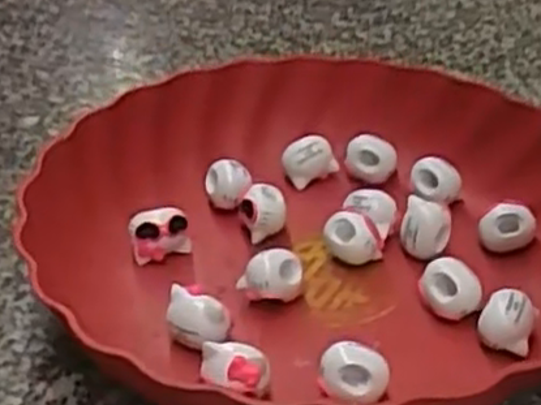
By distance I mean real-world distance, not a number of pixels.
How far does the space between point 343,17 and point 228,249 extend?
26.9 centimetres

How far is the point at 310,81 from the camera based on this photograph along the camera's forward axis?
18.90 inches

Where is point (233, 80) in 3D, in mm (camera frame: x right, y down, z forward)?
(-19, -63, 479)

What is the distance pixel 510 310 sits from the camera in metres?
0.354

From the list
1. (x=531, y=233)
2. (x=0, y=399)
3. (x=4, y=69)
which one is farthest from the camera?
(x=4, y=69)

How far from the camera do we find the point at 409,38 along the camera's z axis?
63.5 cm

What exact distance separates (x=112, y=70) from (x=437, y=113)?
0.751ft

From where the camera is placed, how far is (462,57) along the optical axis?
614 mm

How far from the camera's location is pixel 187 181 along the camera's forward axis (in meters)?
0.445

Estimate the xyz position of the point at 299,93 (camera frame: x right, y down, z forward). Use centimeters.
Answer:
(1.5, -5.7, 47.9)

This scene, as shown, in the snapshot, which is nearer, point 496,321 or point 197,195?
point 496,321

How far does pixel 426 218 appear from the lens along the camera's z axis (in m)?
0.404

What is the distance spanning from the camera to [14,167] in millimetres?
494

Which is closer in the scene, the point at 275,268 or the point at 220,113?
the point at 275,268

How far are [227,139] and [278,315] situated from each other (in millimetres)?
117

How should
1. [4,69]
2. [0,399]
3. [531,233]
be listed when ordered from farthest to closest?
[4,69]
[531,233]
[0,399]

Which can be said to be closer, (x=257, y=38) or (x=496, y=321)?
(x=496, y=321)

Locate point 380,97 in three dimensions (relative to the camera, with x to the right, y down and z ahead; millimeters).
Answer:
(56, -54, 473)

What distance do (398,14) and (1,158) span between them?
0.304m

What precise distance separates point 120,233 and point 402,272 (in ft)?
0.415

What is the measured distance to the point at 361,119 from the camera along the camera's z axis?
1.573ft

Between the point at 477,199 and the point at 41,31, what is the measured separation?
1.126 feet

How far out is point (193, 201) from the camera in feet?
1.466
